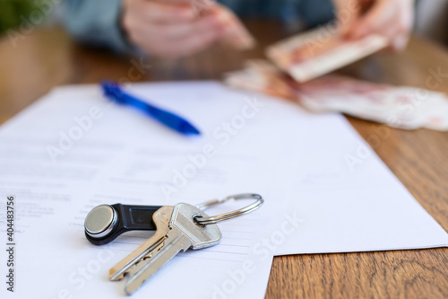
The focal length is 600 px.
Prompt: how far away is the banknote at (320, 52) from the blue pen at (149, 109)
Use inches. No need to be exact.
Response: 7 inches.

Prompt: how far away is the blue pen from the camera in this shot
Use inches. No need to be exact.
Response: 18 inches.

